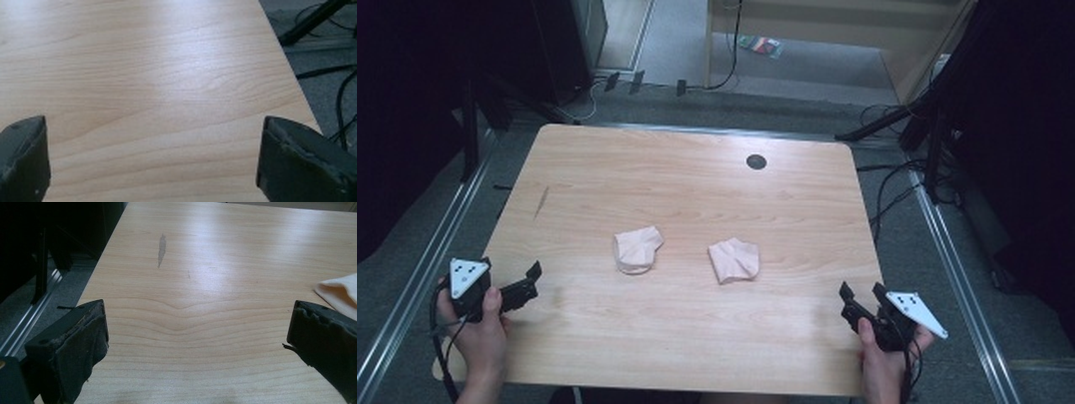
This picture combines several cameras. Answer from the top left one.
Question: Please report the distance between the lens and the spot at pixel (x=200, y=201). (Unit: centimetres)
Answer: 15.2 cm

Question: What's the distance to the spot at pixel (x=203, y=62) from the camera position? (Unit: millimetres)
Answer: 233 mm

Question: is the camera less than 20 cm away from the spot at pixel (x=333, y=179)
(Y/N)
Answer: Y

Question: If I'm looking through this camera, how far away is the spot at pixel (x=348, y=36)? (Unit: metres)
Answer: 1.523 m

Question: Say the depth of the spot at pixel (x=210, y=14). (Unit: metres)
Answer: 0.284 m

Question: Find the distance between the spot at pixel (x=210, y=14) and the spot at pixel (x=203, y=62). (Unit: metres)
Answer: 0.068 m

